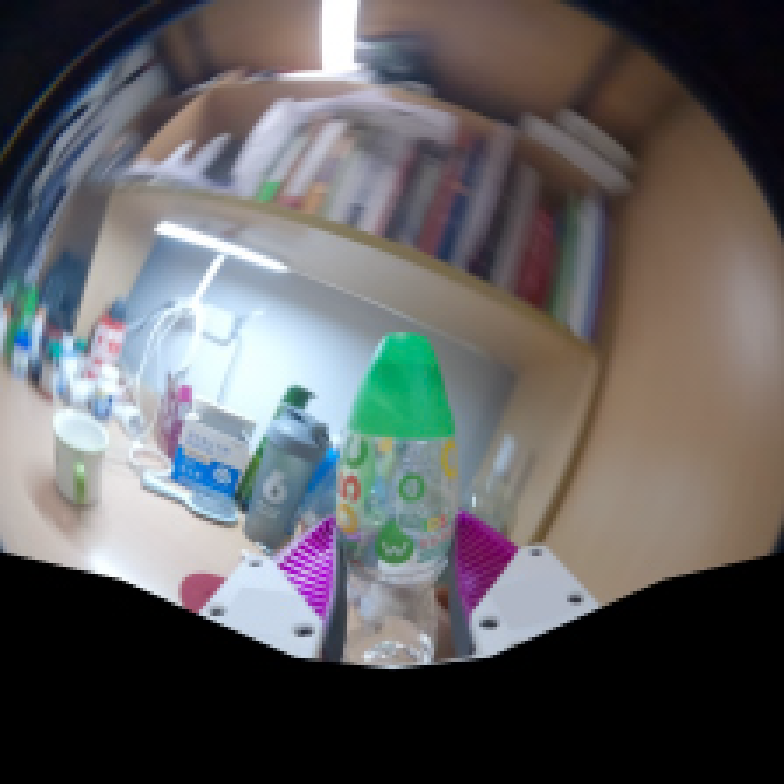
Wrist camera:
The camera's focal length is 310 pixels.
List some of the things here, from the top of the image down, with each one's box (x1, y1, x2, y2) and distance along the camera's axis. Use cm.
book: [276, 119, 346, 210], 35.8 cm
book: [452, 122, 518, 270], 35.1 cm
book: [256, 122, 312, 203], 37.7 cm
book: [416, 126, 469, 256], 36.9 cm
book: [301, 130, 357, 214], 36.5 cm
book: [357, 133, 416, 234], 38.6 cm
book: [438, 136, 486, 262], 36.4 cm
book: [396, 144, 444, 245], 39.5 cm
book: [490, 164, 542, 294], 36.6 cm
book: [469, 168, 514, 280], 36.0 cm
book: [564, 192, 606, 340], 37.2 cm
book: [550, 196, 578, 326], 41.3 cm
book: [518, 206, 556, 308], 40.9 cm
green bottle: [234, 385, 315, 511], 49.4 cm
gray shaker bottle: [245, 406, 329, 550], 39.9 cm

